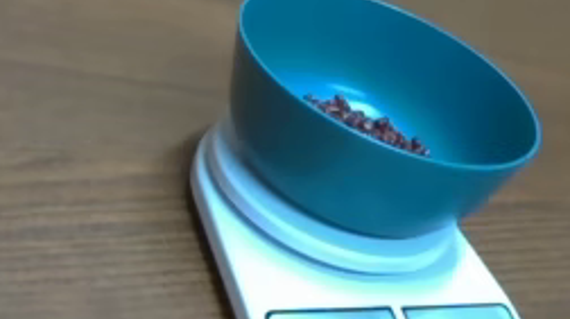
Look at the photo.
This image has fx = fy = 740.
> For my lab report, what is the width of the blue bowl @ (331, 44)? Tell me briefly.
To fit around the blue bowl @ (331, 44), the fingers should spread 134 mm.
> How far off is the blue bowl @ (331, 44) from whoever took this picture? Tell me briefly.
In camera coordinates, the blue bowl @ (331, 44) has a depth of 450 mm.
